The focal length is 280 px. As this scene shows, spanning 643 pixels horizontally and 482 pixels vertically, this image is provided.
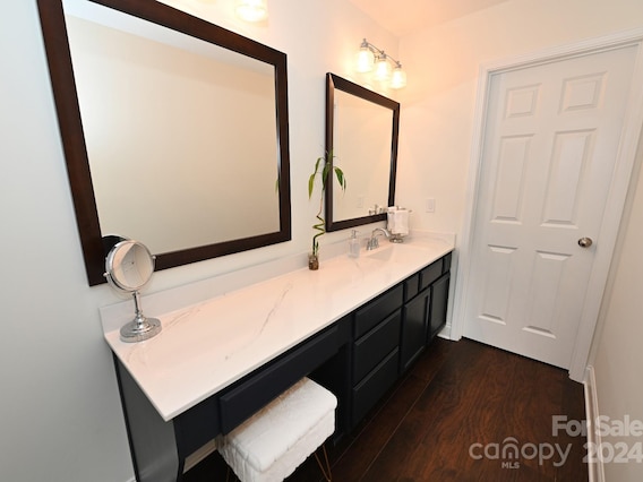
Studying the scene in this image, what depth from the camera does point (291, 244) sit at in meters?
1.72

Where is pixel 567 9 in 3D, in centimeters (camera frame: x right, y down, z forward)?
(148, -140, 180)

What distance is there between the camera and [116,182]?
40.0 inches

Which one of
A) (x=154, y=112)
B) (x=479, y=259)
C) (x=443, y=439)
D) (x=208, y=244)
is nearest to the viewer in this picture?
(x=154, y=112)

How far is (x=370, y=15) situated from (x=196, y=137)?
5.35 ft

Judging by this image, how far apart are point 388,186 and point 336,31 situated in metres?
1.21

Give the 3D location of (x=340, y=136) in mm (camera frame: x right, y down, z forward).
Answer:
(120, -714, 1950)

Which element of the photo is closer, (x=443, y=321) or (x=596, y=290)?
(x=596, y=290)

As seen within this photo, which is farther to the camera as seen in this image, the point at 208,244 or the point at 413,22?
the point at 413,22

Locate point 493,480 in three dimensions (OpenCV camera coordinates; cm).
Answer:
(79, 111, 136)

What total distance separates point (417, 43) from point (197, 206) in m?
2.19

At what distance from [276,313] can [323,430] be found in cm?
47

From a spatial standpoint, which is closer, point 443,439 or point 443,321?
point 443,439

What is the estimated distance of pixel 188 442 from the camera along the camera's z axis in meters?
0.76

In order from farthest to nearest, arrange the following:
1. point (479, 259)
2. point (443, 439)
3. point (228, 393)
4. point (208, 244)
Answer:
point (479, 259) → point (443, 439) → point (208, 244) → point (228, 393)

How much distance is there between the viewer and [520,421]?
5.53 ft

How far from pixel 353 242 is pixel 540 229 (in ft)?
4.32

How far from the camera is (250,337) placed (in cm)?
102

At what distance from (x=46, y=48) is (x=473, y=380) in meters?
2.72

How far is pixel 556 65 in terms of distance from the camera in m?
1.91

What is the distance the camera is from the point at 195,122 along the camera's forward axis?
1238 millimetres

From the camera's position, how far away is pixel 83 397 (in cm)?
102

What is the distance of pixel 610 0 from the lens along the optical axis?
1693 mm
